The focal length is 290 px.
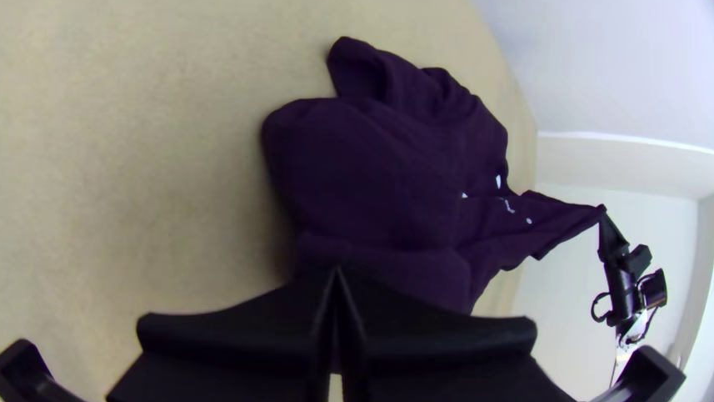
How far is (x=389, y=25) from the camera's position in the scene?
23.8 centimetres

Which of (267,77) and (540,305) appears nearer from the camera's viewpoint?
(267,77)

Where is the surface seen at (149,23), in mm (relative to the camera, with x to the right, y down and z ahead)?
(-110, -97, 103)

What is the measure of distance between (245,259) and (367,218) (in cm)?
7.8

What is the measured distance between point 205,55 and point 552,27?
694 millimetres

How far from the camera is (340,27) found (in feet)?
0.647

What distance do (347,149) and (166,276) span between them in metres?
0.123

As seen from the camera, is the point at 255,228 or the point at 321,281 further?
the point at 255,228

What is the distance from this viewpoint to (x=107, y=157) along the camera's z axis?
0.329 feet

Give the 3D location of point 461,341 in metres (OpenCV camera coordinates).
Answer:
(0.017, 0.022, 0.039)

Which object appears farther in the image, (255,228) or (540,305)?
(540,305)

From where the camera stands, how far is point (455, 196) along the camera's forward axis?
179mm

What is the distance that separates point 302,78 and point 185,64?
7.9 cm

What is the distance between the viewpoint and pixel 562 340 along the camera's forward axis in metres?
1.329

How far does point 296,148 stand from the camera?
0.151 metres

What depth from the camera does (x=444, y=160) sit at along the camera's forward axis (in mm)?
189

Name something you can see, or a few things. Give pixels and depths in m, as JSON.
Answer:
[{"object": "table", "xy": [122, 136], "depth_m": 0.105}]

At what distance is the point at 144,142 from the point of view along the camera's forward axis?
114mm
